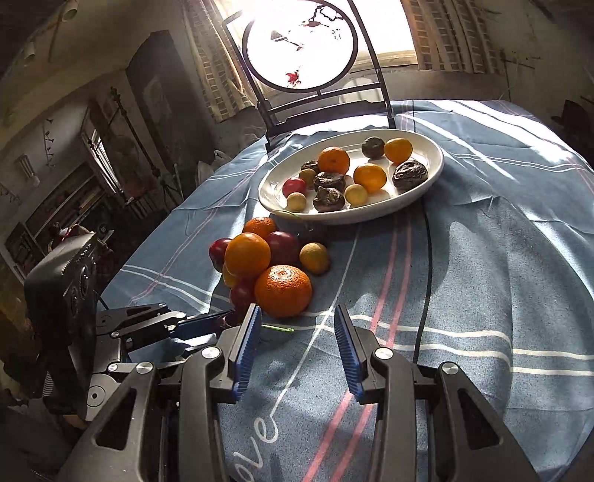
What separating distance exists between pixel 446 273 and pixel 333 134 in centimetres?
48.2

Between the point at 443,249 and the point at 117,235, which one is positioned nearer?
the point at 443,249

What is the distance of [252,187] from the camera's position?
373 mm

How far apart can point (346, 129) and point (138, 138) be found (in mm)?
2186

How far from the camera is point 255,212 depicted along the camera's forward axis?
31.9cm

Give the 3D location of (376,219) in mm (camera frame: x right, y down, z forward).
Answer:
(82, -35, 230)

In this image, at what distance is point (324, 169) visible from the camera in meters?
0.297

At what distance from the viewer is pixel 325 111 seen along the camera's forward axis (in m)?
0.536

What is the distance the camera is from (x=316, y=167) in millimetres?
320

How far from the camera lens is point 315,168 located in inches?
12.54

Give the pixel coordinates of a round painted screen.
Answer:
(299, 45)

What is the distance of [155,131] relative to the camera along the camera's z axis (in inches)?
58.72

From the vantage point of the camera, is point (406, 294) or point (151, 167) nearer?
point (406, 294)

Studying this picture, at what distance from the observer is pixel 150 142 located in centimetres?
161.0

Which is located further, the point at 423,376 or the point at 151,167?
the point at 151,167

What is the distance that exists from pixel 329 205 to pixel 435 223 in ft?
0.370

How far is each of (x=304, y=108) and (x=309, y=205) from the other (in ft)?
3.914

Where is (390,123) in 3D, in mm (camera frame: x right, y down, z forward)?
(213, -301, 440)
